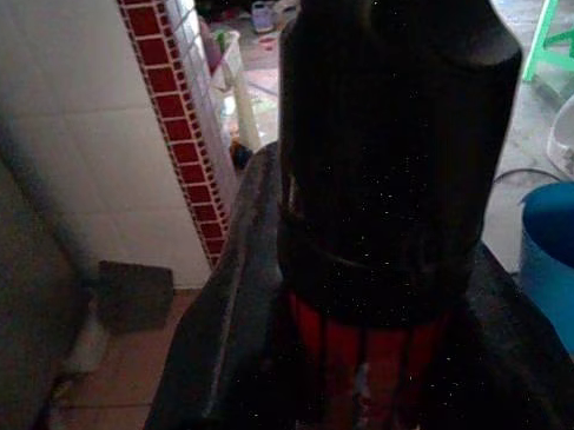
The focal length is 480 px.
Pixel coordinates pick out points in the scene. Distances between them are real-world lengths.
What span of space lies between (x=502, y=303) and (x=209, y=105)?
3.138 feet

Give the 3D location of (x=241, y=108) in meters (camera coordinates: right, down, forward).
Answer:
(-0.142, -0.330, 1.496)

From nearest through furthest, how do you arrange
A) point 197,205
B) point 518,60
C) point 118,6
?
point 518,60 → point 118,6 → point 197,205

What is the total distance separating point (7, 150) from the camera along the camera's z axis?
974mm

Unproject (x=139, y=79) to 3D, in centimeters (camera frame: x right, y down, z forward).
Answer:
(-25.8, -23.9, 85.3)

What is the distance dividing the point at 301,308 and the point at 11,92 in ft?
3.29

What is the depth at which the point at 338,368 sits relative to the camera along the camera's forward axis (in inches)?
2.49

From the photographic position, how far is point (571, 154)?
124.9 centimetres

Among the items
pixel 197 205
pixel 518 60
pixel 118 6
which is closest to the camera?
pixel 518 60

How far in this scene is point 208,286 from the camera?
2.61 inches

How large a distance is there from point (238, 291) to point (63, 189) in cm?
106.9

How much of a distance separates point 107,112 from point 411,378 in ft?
3.06

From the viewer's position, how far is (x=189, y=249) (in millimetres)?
1108

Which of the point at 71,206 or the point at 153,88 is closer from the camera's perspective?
the point at 153,88

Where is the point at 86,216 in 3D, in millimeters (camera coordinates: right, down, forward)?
(-430, 1, 1070)

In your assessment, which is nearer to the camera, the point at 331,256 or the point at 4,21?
the point at 331,256

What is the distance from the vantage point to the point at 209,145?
3.117 ft

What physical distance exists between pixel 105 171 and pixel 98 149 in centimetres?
5.2

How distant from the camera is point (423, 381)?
0.07 metres

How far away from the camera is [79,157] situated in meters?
0.97

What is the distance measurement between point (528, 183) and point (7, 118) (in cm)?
124.2

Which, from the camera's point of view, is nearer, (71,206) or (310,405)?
(310,405)

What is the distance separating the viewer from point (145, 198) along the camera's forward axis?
1.02 meters
